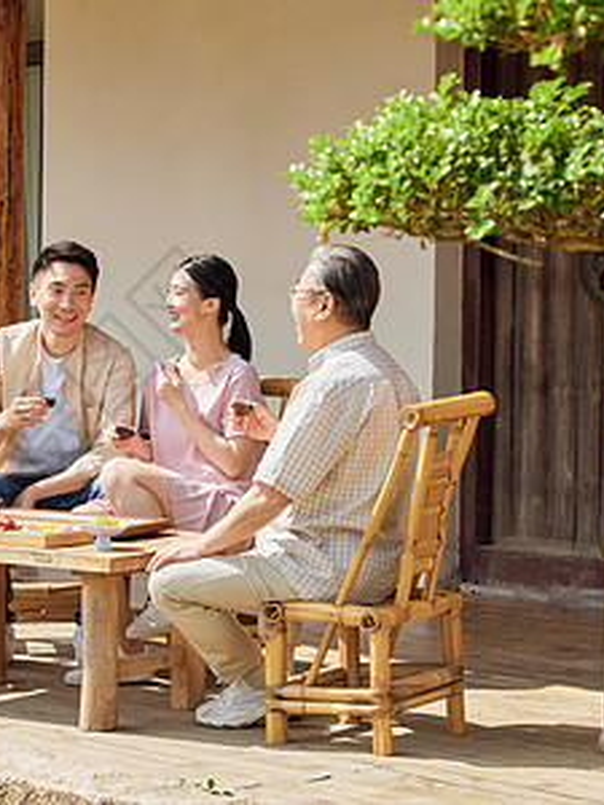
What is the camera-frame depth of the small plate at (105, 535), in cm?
666.1
